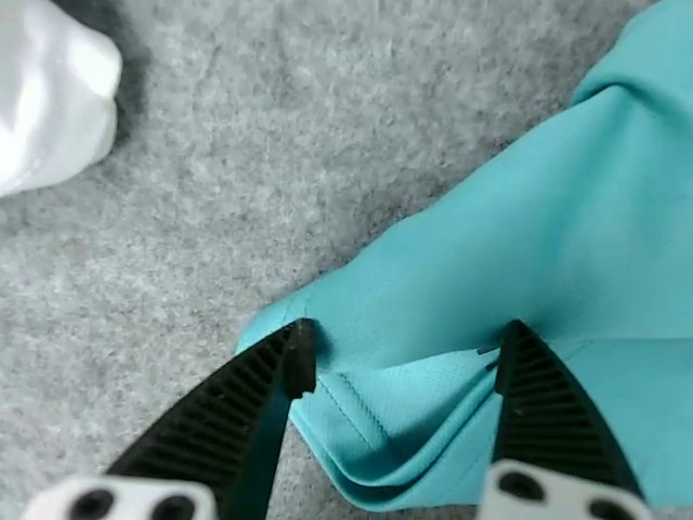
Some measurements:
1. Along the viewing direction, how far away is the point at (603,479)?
About 78 mm.
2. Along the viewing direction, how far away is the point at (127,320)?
About 146 mm.
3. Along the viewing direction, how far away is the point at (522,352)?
About 112 mm.
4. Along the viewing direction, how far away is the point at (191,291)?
About 143 mm.
